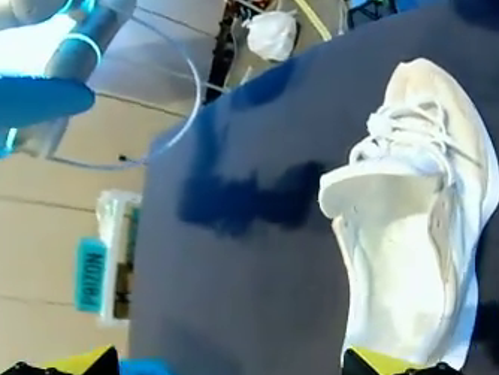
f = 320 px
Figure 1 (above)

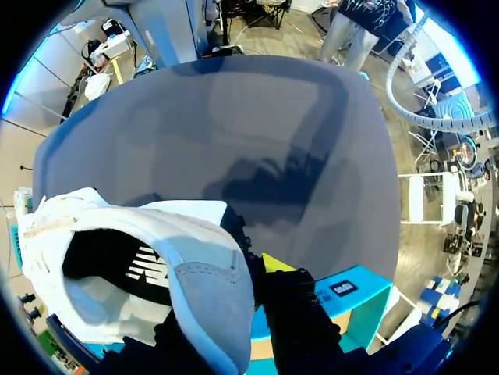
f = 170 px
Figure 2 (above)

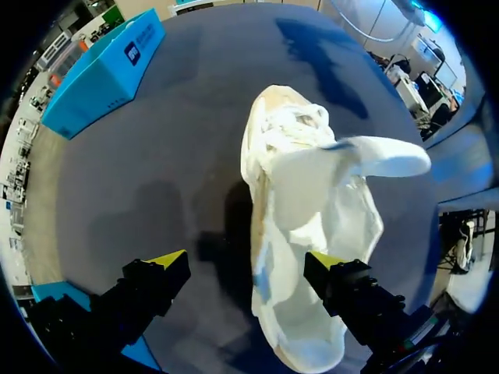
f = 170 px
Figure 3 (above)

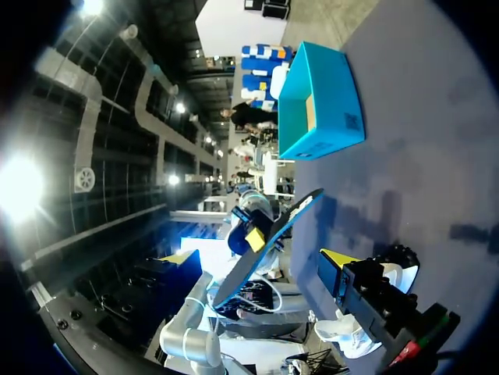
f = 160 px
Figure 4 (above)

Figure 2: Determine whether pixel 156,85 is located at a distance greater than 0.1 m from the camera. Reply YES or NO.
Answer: YES
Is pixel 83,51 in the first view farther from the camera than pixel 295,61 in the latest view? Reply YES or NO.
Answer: YES
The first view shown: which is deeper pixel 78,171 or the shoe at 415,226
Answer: pixel 78,171
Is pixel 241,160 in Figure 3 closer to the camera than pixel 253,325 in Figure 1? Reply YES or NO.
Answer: YES
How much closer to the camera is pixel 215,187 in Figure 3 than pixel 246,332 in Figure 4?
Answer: 1.8 m
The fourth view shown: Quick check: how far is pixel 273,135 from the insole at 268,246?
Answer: 4.8 m
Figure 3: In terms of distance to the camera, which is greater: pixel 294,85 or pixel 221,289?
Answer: pixel 294,85
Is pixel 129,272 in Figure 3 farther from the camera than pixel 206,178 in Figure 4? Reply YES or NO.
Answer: NO
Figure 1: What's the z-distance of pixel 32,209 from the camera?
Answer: 1.8 m
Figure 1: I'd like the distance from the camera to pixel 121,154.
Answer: 2.1 m
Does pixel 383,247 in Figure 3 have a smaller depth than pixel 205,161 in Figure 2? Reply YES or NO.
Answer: YES
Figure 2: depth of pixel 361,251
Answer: 0.4 m
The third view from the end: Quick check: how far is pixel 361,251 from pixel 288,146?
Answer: 0.4 m
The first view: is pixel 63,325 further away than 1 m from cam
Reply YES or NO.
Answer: YES
